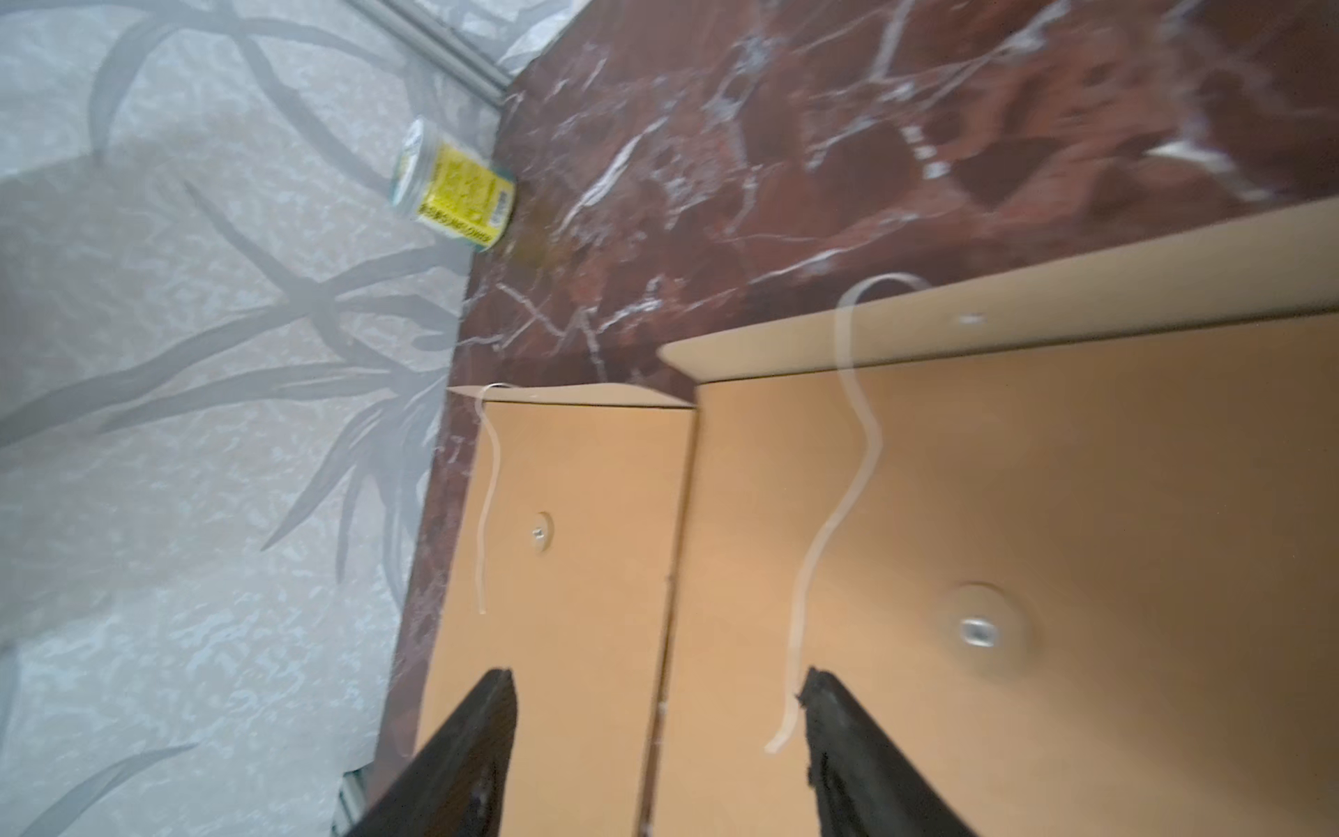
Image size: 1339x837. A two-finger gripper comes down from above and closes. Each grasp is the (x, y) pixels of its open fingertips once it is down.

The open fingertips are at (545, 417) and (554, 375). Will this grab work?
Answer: Yes

